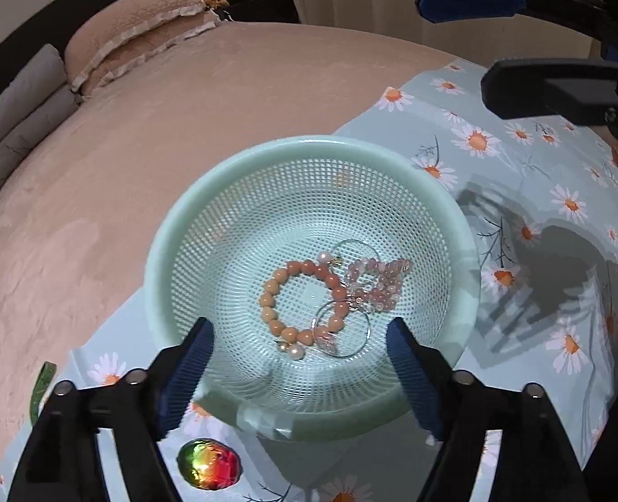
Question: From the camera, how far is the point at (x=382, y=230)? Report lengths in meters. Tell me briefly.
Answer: Approximately 0.233 meters.

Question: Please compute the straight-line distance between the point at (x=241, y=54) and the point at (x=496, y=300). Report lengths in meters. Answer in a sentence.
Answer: It's about 0.709 meters.

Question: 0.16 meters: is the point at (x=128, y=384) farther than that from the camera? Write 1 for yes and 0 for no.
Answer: 0

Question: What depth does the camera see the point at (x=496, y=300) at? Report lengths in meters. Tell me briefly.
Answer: About 0.198 meters from the camera.

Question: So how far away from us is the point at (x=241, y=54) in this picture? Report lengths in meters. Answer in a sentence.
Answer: I'd say 0.544 meters.

